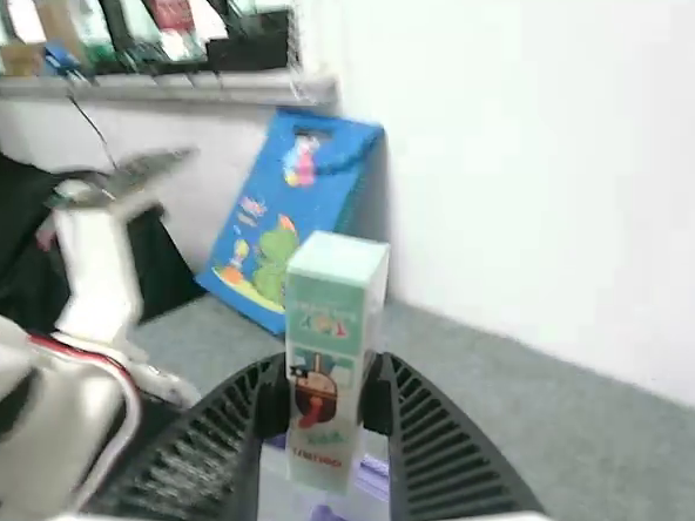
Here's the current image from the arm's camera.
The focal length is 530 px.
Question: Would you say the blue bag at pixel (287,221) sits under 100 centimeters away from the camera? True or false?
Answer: true

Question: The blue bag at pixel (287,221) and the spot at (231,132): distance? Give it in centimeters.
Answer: roughly 22.3 centimeters

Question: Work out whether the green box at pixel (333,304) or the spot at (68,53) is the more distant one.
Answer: The spot at (68,53) lies farther out.

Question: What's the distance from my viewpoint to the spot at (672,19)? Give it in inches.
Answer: Depth: 14.9 inches.

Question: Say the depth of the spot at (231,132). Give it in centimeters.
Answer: Looks like 78.5 centimeters.

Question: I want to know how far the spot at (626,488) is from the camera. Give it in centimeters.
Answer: Approximately 38.0 centimeters.

